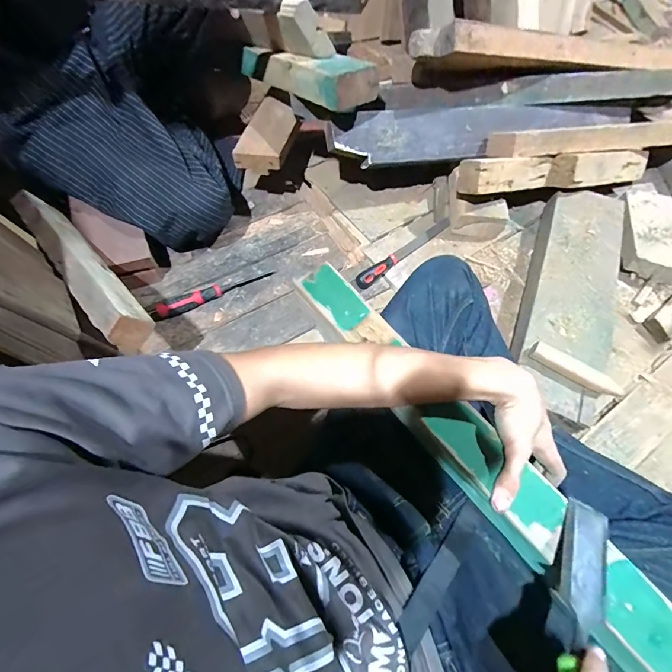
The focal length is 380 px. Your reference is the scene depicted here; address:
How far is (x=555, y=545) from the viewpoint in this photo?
349mm

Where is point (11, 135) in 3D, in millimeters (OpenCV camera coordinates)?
(-625, -387, 727)

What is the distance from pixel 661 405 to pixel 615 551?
20.74 inches

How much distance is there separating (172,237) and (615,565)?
86.0 centimetres

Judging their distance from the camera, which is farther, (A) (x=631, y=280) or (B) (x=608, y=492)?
(A) (x=631, y=280)

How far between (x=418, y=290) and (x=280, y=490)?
0.341 metres

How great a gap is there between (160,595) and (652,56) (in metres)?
1.474

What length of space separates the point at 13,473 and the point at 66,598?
0.224 ft

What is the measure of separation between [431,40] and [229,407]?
2.546 ft

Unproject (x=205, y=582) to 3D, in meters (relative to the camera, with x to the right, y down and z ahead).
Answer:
(-0.087, 0.165, 0.253)

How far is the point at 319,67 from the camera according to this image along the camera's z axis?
28.36 inches

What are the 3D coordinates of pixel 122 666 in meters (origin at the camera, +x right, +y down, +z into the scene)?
(-0.105, 0.162, 0.185)

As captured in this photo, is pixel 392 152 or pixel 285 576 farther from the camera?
pixel 392 152

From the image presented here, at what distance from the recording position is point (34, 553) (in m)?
0.191

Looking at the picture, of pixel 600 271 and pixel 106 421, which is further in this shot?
pixel 600 271

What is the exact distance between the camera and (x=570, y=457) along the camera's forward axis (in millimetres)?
541

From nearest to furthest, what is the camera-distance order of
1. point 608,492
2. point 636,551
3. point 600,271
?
point 636,551 → point 608,492 → point 600,271

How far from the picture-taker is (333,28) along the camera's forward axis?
3.885 ft

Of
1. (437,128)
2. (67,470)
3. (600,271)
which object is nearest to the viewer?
(67,470)

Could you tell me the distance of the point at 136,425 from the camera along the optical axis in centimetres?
27.1

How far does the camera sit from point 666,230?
2.872 feet

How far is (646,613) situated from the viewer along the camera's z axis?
320mm

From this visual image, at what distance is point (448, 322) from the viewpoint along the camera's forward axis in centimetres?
54.9
